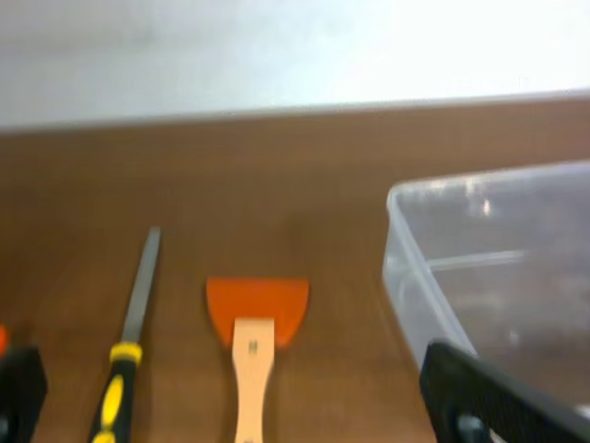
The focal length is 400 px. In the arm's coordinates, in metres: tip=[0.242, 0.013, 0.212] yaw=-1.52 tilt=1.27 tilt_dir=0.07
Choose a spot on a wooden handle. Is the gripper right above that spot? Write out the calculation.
Wooden handle: pixel (255, 330)
Going straight down, the gripper lands: below the image
Gap right in the image ≈ -0.001 m
Gap up in the image ≈ 0.136 m
Image right, in the arm's axes = (cos(yaw), sin(yaw)) = (cos(-1.52), sin(-1.52)) = (0.051, -0.999)
Image up, in the arm's axes = (-sin(yaw), cos(yaw)) = (0.999, 0.051)
Move = gap right × image right + gap up × image up = -0.001 × (0.051, -0.999) + 0.136 × (0.999, 0.051) = (0.136, 0.008) m
Target = tip + move = (0.242, 0.013) + (0.136, 0.008) = (0.378, 0.021) m
Length of the move = √(0.136² + 0.008²) = 0.136 m
Lined up (within 0.02 m)? 0.136 ≥ 0.02, so no
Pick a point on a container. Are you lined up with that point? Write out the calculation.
Container: pixel (507, 266)
Going straight down, the gripper lands: below the image
Gap right in the image ≈ 0.238 m
Gap up in the image ≈ 0.196 m
Image right, in the arm's axes = (cos(yaw), sin(yaw)) = (cos(-1.52), sin(-1.52)) = (0.051, -0.999)
Image up, in the arm's axes = (-sin(yaw), cos(yaw)) = (0.999, 0.051)
Move = gap right × image right + gap up × image up = 0.238 × (0.051, -0.999) + 0.196 × (0.999, 0.051) = (0.208, -0.228) m
Target = tip + move = (0.242, 0.013) + (0.208, -0.228) = (0.450, -0.215) m
Length of the move = √(0.208² + (-0.228)²) = 0.309 m
Lined up (within 0.02 m)? 0.309 ≥ 0.02, so no
